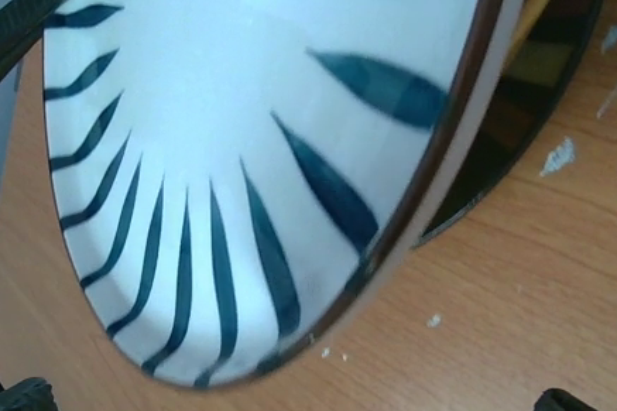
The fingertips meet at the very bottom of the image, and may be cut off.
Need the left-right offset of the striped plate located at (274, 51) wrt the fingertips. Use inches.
0.2 inches left

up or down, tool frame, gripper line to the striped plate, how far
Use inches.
1.8 inches up

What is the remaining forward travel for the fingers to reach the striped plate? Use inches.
~2.7 inches

